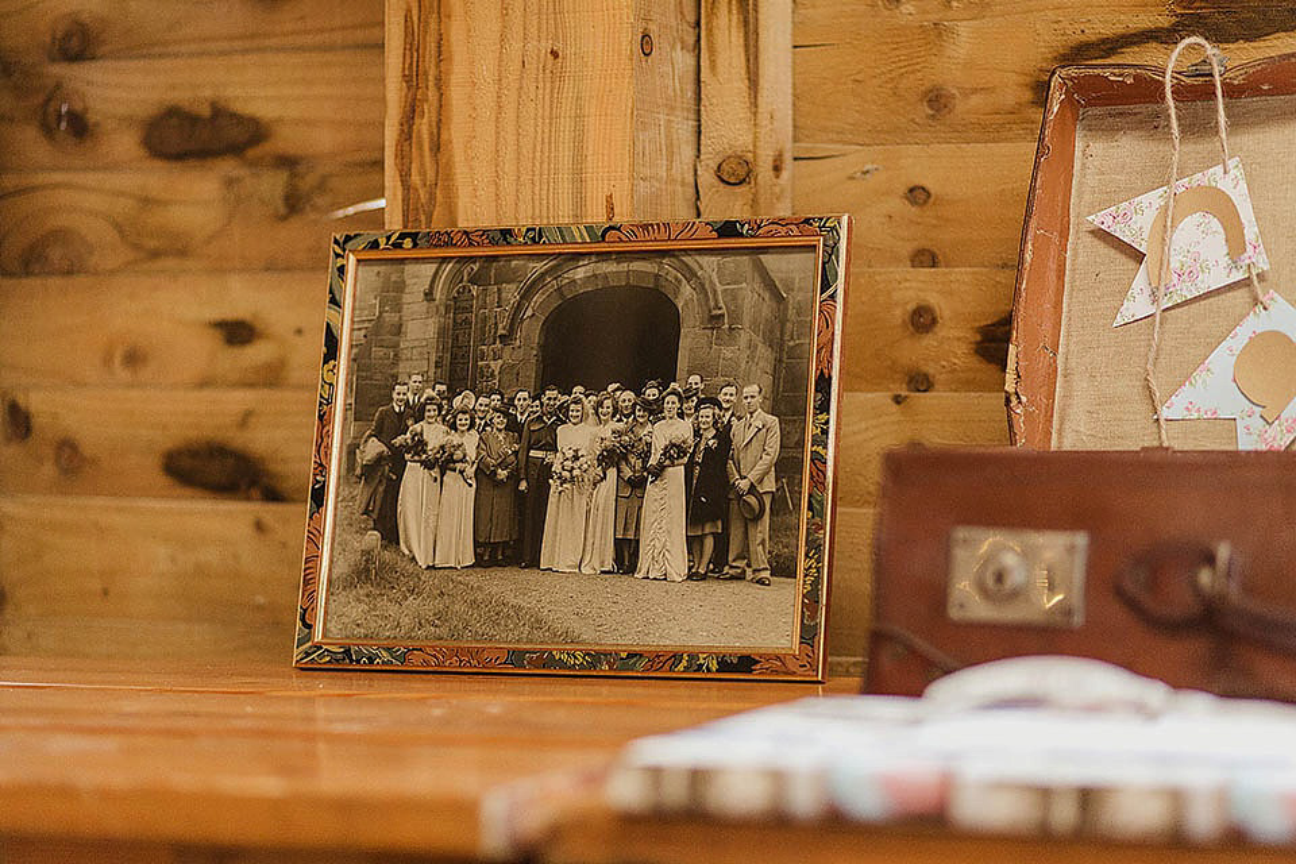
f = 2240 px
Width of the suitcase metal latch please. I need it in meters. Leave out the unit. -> 0.06
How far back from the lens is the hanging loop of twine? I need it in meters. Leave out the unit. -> 1.21
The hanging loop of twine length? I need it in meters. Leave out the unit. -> 0.22
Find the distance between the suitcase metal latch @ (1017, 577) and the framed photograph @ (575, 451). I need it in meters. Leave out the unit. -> 0.32
